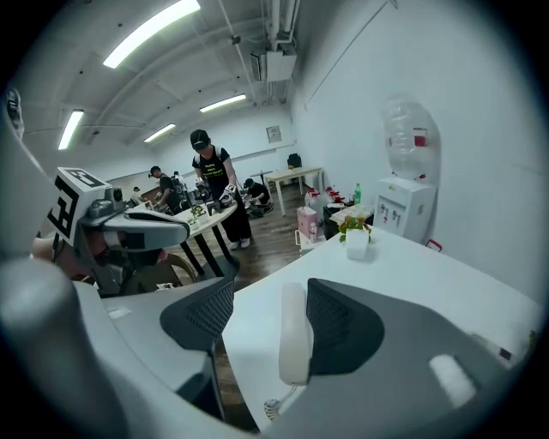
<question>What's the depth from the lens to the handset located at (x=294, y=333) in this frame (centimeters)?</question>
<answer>18.7 cm.</answer>
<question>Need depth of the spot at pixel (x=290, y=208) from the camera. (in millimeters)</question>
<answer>2792 mm.</answer>
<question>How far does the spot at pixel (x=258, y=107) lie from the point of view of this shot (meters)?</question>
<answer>3.648 m.</answer>
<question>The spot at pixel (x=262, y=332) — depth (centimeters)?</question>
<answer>21.5 cm.</answer>
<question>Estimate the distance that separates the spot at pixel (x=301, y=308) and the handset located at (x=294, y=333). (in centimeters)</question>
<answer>5.1 cm.</answer>
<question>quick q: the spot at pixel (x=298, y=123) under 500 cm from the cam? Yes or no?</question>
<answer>Yes.</answer>
